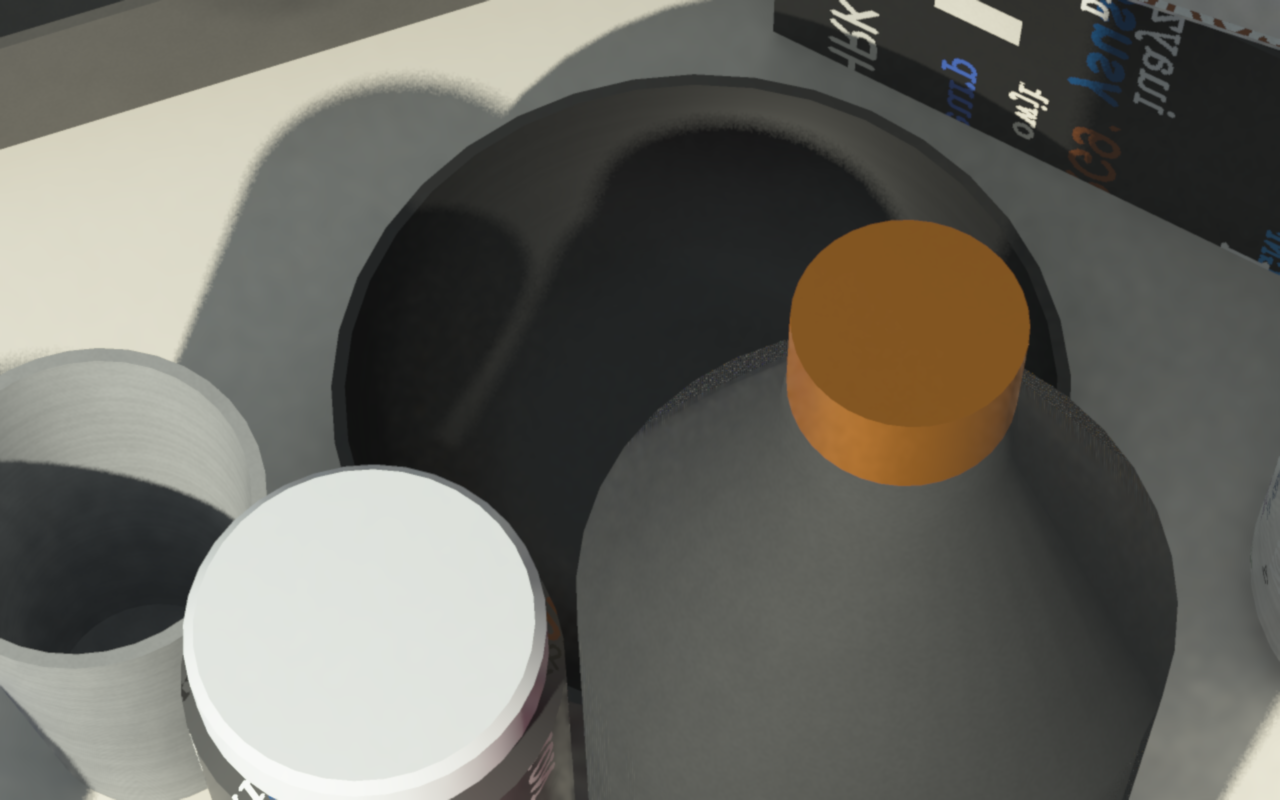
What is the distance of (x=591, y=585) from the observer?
0.473m

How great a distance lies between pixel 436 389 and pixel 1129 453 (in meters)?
0.160

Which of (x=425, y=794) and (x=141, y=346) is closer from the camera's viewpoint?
(x=425, y=794)

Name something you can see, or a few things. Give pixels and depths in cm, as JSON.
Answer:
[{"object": "jar", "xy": [375, 649], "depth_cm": 57.7}]

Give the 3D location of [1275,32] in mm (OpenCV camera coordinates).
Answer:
(137, -79, 704)

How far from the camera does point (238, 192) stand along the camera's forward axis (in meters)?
0.786

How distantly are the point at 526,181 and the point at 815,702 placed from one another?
1.091ft

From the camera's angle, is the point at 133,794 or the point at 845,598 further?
the point at 133,794

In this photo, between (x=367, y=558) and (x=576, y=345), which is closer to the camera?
(x=367, y=558)

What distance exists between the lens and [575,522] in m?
0.738

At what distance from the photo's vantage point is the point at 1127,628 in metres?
0.458

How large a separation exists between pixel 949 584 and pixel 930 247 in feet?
0.153

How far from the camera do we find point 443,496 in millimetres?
592

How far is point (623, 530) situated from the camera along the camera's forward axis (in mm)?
467

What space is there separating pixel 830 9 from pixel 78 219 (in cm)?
18.8

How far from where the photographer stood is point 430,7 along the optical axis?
80.6 cm

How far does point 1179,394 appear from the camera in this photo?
75.7 centimetres

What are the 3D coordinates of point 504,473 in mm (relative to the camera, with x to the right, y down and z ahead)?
(-31, 17, 743)
